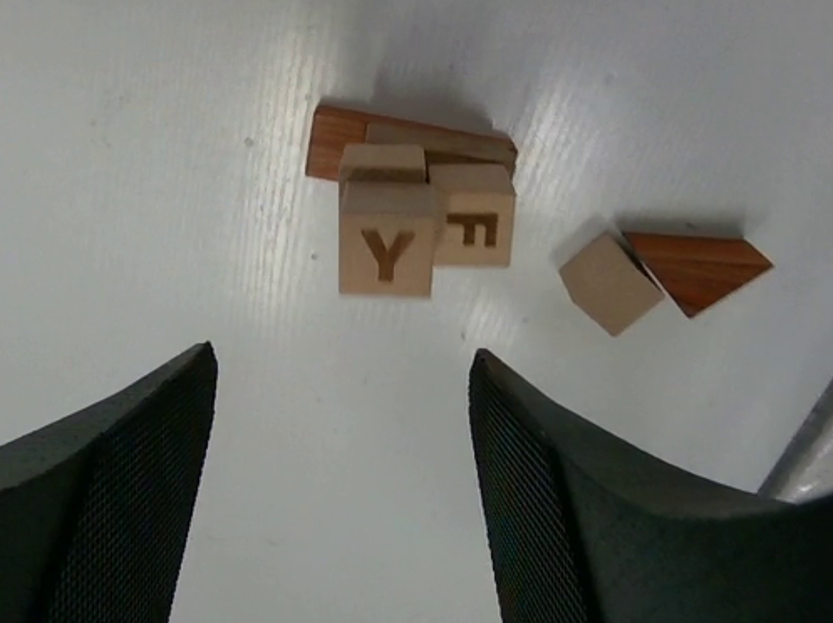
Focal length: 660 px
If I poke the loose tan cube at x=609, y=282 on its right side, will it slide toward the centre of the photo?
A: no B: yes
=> B
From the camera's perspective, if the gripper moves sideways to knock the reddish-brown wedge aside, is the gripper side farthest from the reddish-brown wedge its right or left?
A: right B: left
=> B
